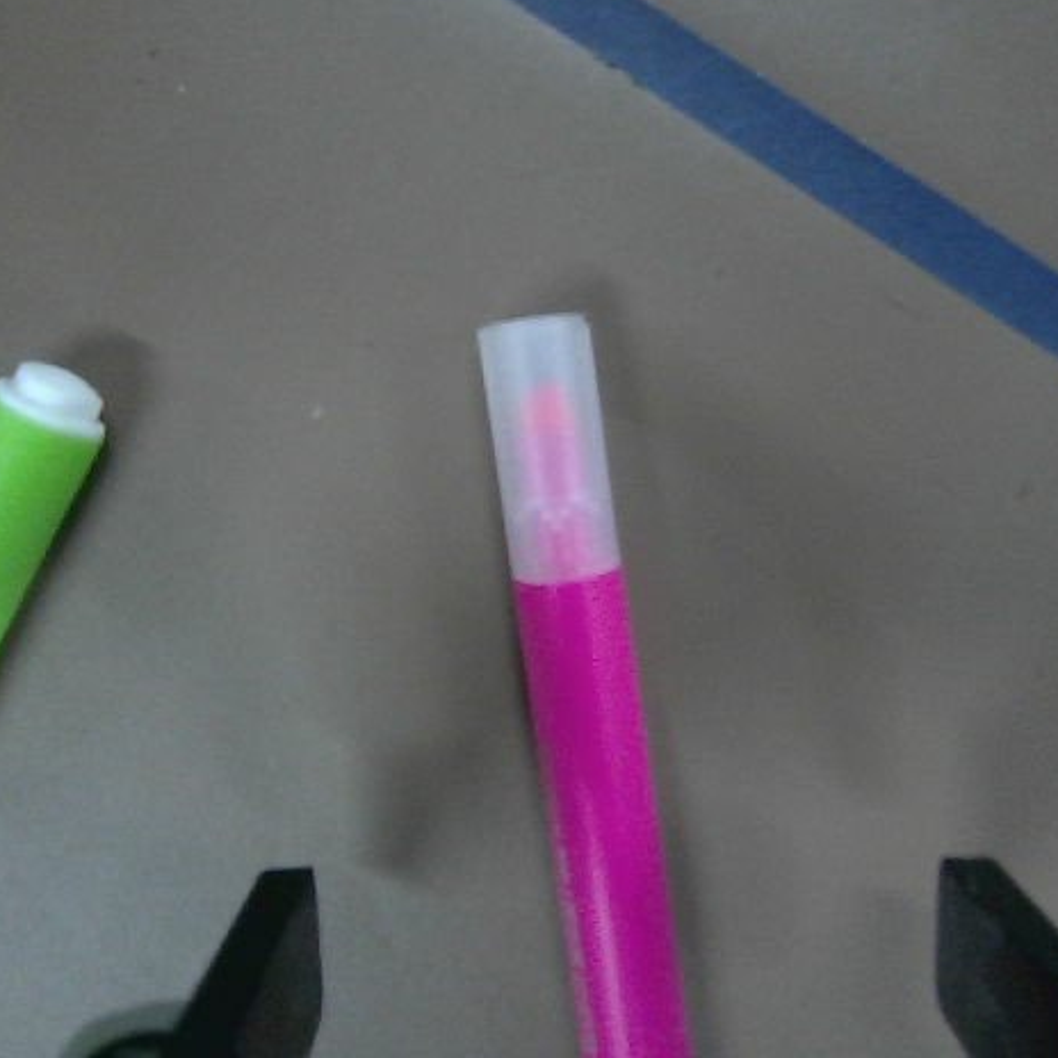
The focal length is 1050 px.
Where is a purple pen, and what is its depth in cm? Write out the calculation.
Position in the image: (541, 379)
Edge pixels: (529, 698), (637, 683)
Apparent size = sqrt((637 - 529)^2 + (698 - 683)^2) = 109 px
Actual size: about 1.5 cm
Distance = focal length * actual size / apparent size = 1050 * 1.5 / 109 = 14.4 cm
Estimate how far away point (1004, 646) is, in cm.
15.4
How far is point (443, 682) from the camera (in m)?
0.15
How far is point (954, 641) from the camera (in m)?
0.15
